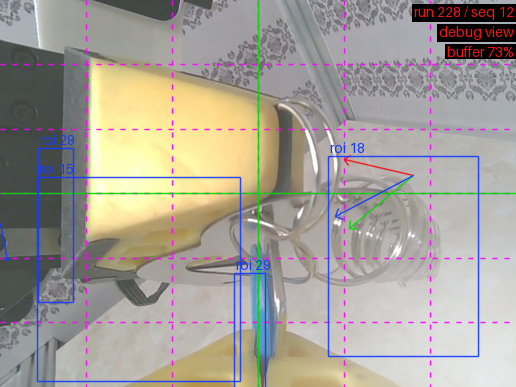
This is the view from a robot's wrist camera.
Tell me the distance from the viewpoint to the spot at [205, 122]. 0.063 meters
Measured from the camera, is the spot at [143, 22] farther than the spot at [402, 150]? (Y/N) N
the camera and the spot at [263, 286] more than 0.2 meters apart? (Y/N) N
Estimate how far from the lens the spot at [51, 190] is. 0.115 meters
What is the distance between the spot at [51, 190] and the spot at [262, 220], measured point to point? 0.074 meters
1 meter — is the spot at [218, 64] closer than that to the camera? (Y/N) Y
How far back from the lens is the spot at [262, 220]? 0.077 meters
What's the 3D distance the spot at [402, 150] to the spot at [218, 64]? 0.363 meters
